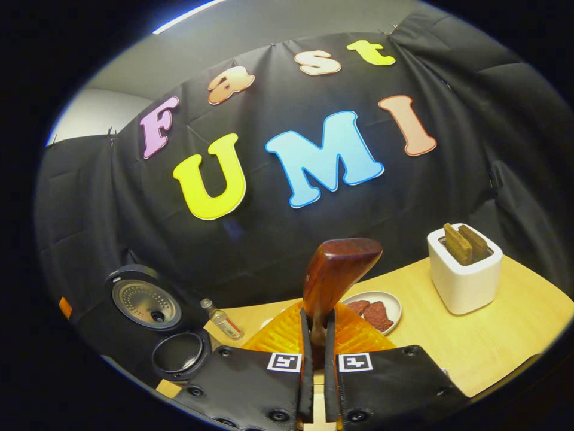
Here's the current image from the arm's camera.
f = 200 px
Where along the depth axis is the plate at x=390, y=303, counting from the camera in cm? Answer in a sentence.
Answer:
I'd estimate 38.7cm.
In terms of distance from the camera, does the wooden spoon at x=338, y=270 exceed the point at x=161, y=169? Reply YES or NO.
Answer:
NO
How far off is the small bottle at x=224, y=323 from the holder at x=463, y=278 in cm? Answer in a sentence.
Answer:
That's roughly 60.3cm.
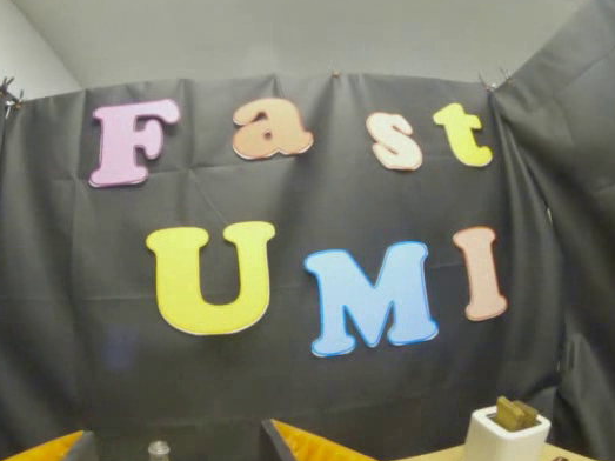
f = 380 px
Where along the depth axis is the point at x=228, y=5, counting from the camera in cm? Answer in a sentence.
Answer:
I'd estimate 225.1cm.
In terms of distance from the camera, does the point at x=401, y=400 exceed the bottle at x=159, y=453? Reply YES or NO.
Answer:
YES
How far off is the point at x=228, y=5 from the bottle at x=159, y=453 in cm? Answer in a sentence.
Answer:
That's roughly 291.5cm.
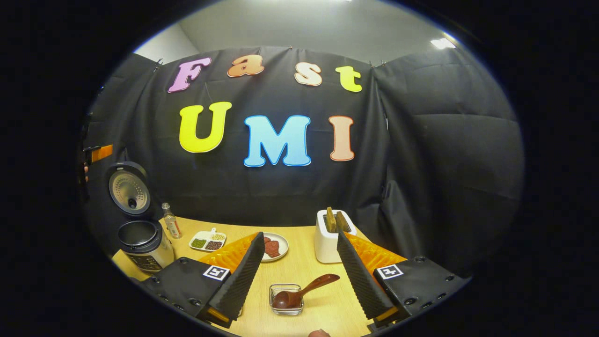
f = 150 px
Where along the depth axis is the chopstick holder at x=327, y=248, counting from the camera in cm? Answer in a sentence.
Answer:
I'd estimate 39.5cm.
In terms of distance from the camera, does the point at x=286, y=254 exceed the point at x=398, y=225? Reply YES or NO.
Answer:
NO
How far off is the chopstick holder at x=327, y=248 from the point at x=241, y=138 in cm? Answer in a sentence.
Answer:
That's roughly 65.9cm.
